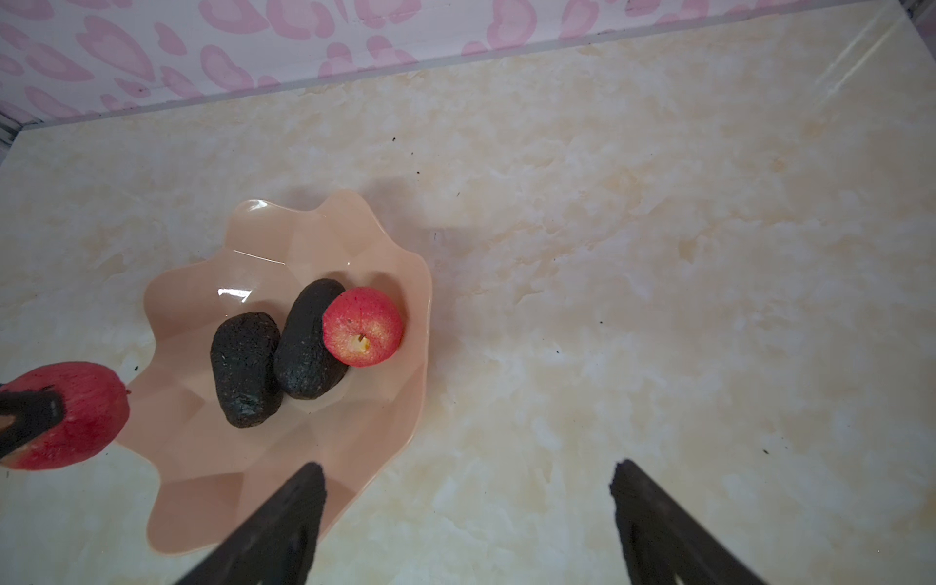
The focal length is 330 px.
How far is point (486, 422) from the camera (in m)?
0.260
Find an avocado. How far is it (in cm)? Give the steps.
Position in the image: (310, 370)
Endpoints: (307, 286), (311, 399)
Size in pixels = √((311 − 307)² + (399 − 286)²) = 113 px
Actual size ≈ 8.4 cm
Depth = focal length × actual size ÷ size in pixels = 330 × 8.4 ÷ 113 = 24.5 cm
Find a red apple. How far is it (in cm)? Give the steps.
Position in the image: (362, 323)
Endpoints: (327, 349), (395, 307)
Size in pixels = √((395 − 327)² + (349 − 307)²) = 80 px
Actual size ≈ 5.5 cm
Depth = focal length × actual size ÷ size in pixels = 330 × 5.5 ÷ 80 = 22.7 cm
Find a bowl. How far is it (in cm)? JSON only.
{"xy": [222, 466], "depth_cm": 25.1}
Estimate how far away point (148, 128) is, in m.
0.440
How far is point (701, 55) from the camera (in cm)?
33.8
